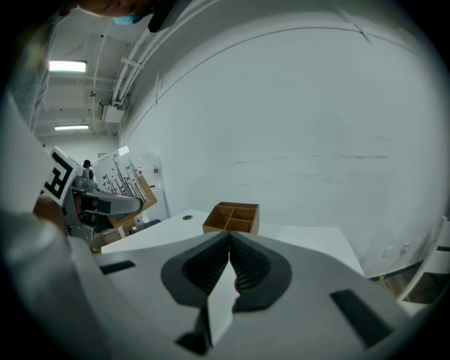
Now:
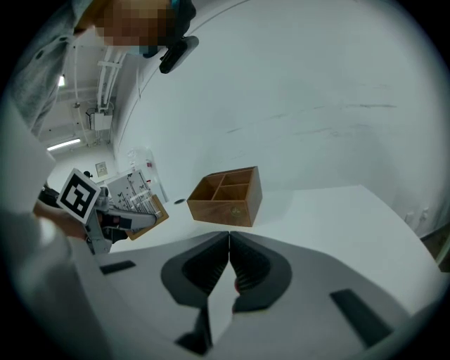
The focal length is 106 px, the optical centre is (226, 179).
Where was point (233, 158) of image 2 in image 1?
[239, 186]
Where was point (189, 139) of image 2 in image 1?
[200, 159]
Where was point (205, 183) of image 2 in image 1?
[216, 211]
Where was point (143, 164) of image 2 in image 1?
[150, 170]
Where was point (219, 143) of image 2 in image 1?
[228, 170]
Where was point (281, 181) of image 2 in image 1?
[276, 212]
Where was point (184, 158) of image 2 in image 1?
[193, 175]
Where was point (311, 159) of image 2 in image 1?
[304, 198]
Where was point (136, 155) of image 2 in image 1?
[144, 160]
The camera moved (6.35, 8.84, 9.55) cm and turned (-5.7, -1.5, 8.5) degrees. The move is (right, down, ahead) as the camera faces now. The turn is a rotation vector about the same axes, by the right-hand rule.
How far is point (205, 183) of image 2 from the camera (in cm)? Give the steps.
Same point in image 1: (216, 211)
Lens distortion: small
Without the rotation = (216, 211) rotated by (5.7, 1.5, -8.5) degrees = (223, 201)
Shift in x = 223 − 205 = 18 px
Pixels from centre = 223 − 226 = -3 px
Depth = (focal length × move right − pixels from centre × move ahead) / shift = (106 × 6.35 − (-3) × 9.55) / 18 = (673.1 − (-28.65)) / 18 = 701.75 / 18 = 39.0 cm
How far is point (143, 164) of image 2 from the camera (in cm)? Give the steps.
Same point in image 1: (150, 170)
Lens distortion: too large to triangulate
Depth ≈ 110.9 cm
